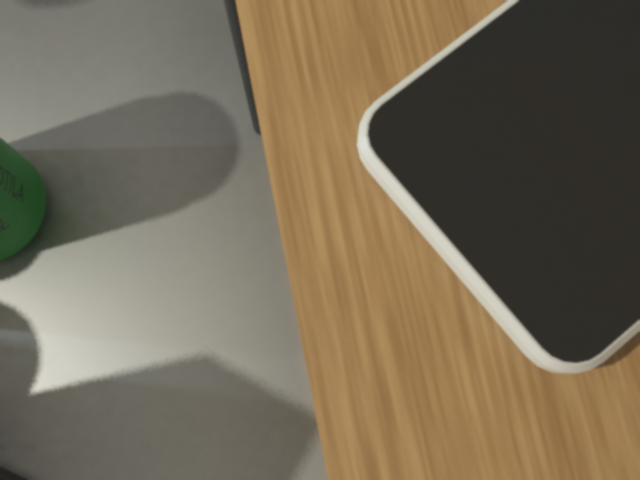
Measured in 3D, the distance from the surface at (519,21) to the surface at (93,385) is 33 cm.
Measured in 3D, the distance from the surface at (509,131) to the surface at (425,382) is 6 cm.
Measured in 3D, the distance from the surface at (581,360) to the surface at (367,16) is 9 cm.
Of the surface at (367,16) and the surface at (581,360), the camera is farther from the surface at (367,16).
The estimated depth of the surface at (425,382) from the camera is 16 cm.
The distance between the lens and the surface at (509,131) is 16 cm.
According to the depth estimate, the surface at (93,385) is 41 cm from the camera.
